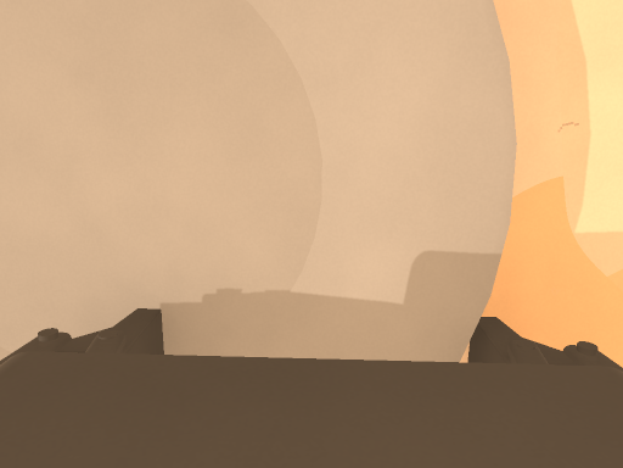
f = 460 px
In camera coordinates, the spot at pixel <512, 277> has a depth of 13.9 centimetres.
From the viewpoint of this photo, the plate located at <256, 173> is 13.3 centimetres away.
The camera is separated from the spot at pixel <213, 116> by 13.0 centimetres.
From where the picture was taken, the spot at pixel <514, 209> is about 13.5 centimetres away.
